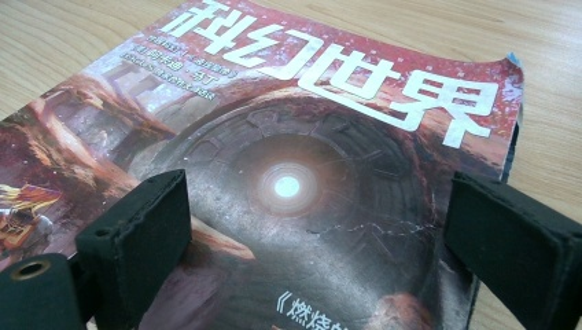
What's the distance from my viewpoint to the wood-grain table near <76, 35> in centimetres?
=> ~21.9 cm
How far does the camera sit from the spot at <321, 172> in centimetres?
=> ~11.1 cm
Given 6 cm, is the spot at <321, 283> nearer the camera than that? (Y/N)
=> N
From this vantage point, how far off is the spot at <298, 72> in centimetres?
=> ~14.4 cm
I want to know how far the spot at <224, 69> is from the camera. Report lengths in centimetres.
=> ~14.6 cm
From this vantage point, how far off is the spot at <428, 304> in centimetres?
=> ~8.6 cm
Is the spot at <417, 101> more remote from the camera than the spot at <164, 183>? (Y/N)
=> Y
